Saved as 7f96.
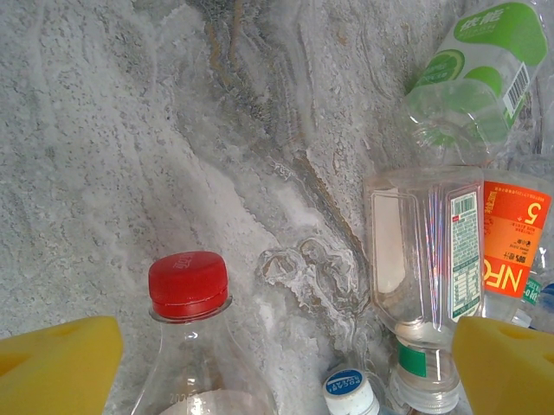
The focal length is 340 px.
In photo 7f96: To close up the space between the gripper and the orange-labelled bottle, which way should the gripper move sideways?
right
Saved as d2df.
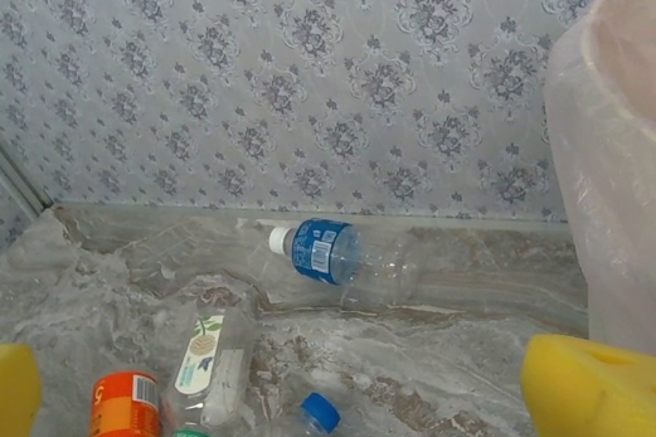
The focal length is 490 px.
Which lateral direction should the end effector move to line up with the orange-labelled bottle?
left
